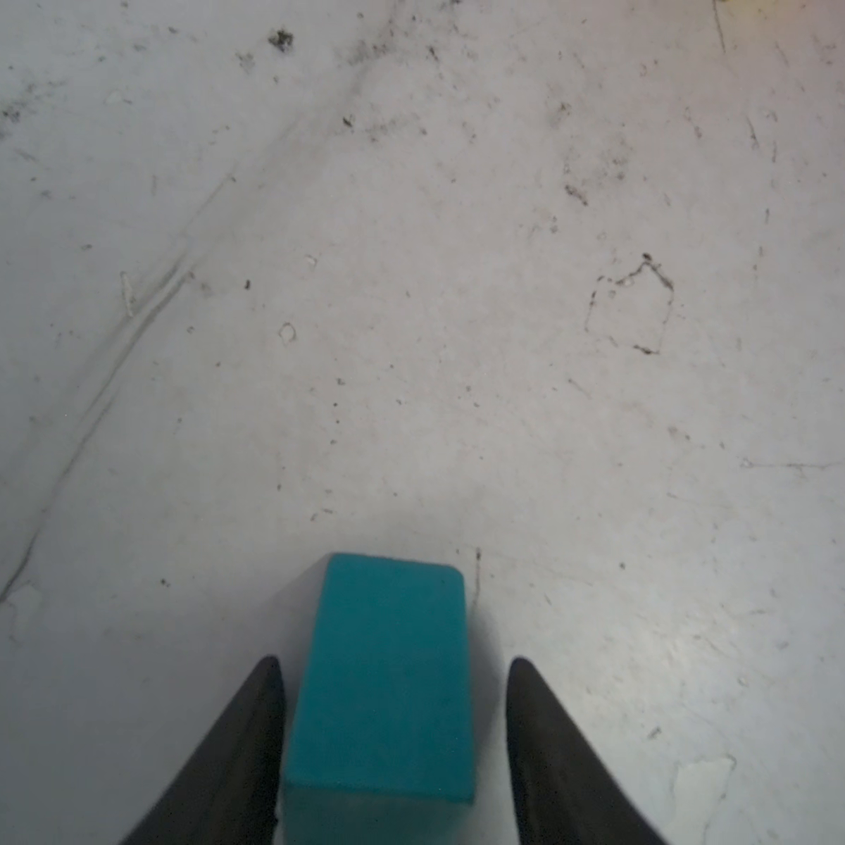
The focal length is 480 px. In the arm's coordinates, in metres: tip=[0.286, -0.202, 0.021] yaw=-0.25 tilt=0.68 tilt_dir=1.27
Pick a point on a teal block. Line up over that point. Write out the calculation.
Teal block: at (377, 779)
Spot straight below the gripper: (395, 692)
Offset right in the image: about -0.003 m
Offset up in the image: about -0.005 m
Image right, in the arm's axes = (cos(yaw), sin(yaw)) = (cos(-0.25), sin(-0.25)) = (0.969, -0.247)
Image up, in the arm's axes = (-sin(yaw), cos(yaw)) = (0.247, 0.969)
Move = offset right * image right + offset up * image up = -0.003 * (0.969, -0.247) + (-0.005) * (0.247, 0.969) = (-0.004, -0.004) m
Target = tip + move = (0.286, -0.202) + (-0.004, -0.004) = (0.282, -0.206) m
Distance to move = sqrt((-0.004)^2 + (-0.004)^2) = 0.006 m
Already lined up (within 0.02 m)? 0.006 < 0.02, so yes
